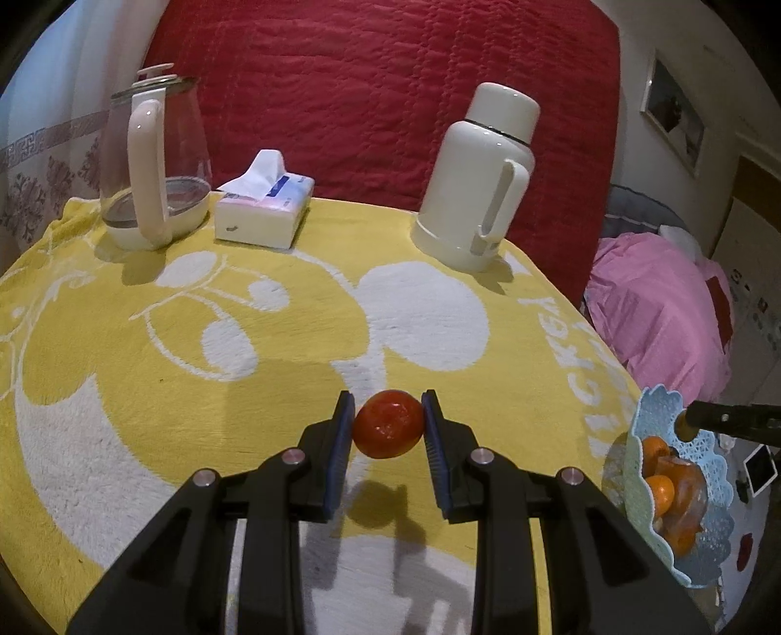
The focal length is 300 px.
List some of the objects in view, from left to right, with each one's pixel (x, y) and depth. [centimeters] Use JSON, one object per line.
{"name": "tissue pack", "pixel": [273, 220], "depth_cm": 28.3}
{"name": "white thermos", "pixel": [483, 167], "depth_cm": 29.6}

